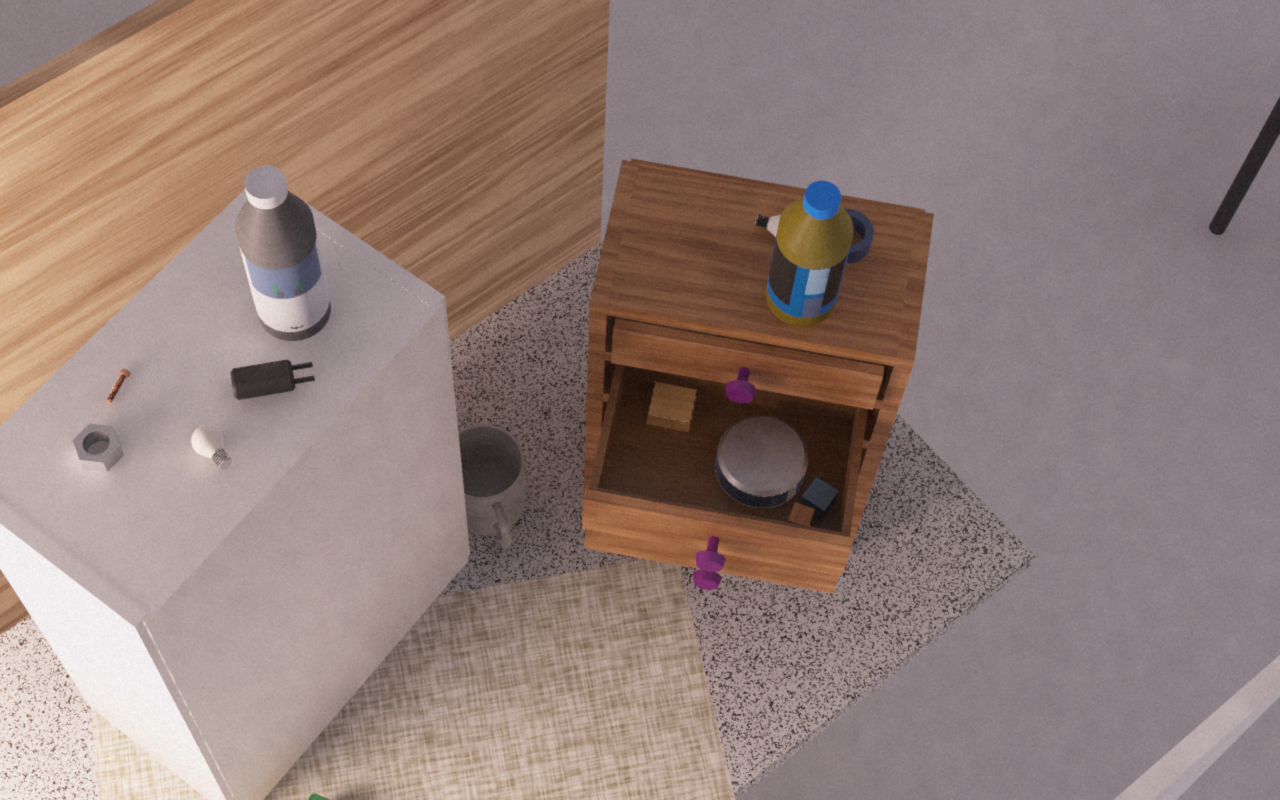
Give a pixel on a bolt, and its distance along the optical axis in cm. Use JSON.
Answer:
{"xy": [118, 384], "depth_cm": 151.8}

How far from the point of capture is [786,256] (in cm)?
161.7

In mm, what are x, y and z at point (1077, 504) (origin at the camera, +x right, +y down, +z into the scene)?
(685, 164, 2992)

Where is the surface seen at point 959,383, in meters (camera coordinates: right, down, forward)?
(0.516, -0.027, 3.086)

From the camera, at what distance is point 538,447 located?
6.911ft

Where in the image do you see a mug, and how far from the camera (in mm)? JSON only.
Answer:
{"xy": [492, 480], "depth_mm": 2081}

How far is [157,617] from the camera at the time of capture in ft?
4.737

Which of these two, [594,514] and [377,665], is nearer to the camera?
[594,514]

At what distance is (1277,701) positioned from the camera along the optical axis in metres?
2.850

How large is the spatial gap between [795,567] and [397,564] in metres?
0.388

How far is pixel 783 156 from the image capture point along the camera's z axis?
10.774 feet

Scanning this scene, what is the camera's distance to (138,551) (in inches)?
57.40

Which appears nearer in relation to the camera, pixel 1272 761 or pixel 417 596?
pixel 417 596

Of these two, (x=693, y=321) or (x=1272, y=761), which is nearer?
(x=693, y=321)

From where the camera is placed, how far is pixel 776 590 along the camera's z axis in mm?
2037

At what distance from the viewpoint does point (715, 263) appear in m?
1.726

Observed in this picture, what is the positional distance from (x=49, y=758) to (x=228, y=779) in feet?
0.813

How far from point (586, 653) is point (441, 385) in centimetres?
44.0

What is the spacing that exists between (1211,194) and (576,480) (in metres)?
1.650
